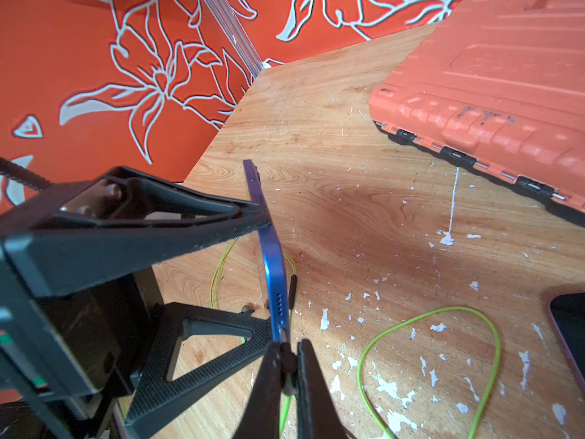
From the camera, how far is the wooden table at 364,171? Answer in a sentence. The range from the camera to the wooden table at 364,171 is 13 inches.
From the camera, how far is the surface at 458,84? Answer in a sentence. The range from the camera to the surface at 458,84 is 10 inches.
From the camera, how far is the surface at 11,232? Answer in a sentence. The range from the camera to the surface at 11,232 is 3 inches.
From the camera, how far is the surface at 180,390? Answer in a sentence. The range from the camera to the surface at 180,390 is 5 inches.
